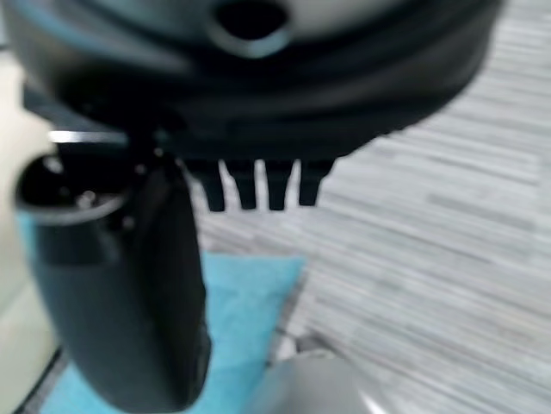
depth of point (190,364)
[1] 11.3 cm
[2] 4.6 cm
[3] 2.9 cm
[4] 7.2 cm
[1]
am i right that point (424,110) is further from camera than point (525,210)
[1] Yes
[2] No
[2]
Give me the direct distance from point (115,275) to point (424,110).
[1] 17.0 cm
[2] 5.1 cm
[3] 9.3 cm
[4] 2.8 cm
[3]
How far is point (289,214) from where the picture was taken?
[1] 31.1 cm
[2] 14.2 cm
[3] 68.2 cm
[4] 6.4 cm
[3]
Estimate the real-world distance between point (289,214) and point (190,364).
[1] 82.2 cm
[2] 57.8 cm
[2]
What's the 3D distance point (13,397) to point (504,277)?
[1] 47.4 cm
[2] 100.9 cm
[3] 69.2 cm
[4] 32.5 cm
[2]
